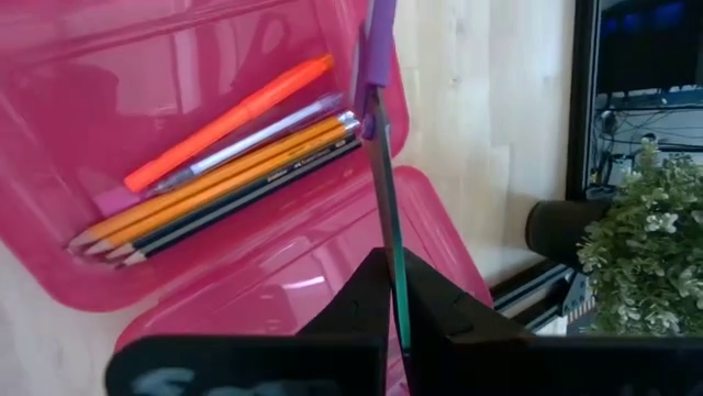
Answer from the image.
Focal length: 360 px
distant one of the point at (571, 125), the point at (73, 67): The point at (571, 125).
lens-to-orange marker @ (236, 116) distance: 21.0 cm.
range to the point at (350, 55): 23.9 cm.
